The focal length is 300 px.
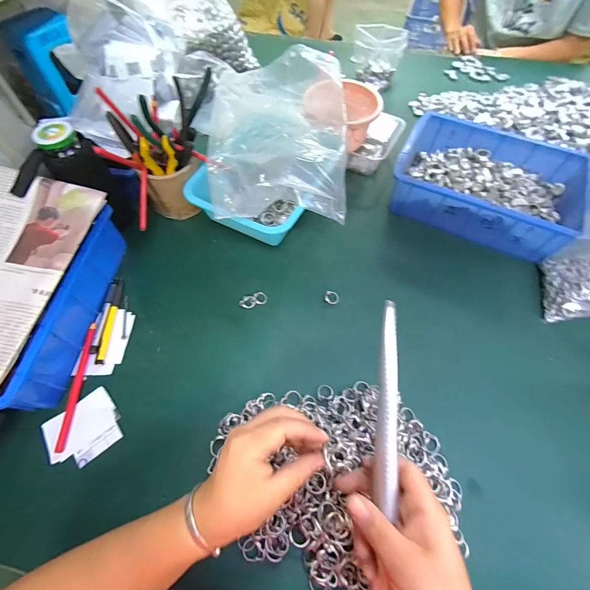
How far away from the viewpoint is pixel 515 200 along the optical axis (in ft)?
1.61

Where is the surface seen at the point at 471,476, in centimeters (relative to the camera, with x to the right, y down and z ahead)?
(23.1, 23.7, 39.2)

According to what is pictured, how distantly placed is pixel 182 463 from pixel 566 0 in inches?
51.60

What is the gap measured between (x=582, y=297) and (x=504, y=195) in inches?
7.53

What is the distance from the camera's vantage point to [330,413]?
1.219 ft

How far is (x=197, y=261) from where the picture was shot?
0.50 metres

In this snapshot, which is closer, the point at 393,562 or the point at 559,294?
the point at 393,562

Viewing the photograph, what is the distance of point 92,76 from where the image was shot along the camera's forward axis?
1.603 ft

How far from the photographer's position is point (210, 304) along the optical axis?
46.2 centimetres

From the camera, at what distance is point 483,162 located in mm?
542

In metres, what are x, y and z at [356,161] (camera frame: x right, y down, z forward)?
(0.123, -0.266, 0.600)

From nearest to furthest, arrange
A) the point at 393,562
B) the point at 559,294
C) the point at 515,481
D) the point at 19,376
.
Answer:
the point at 393,562
the point at 19,376
the point at 515,481
the point at 559,294

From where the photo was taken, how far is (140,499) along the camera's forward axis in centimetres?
33.9

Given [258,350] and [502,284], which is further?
[502,284]

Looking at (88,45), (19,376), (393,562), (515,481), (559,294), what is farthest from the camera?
(88,45)

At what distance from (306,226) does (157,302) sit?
0.906ft

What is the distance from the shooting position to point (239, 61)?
0.74m

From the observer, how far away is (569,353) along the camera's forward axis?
42.3 cm

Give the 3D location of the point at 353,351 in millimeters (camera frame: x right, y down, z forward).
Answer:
(83, 80, 426)

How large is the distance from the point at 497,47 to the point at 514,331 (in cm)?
92.0

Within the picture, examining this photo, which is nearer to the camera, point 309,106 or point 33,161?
point 33,161

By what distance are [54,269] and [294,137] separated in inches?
14.46

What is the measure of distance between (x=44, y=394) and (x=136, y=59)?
0.53 meters
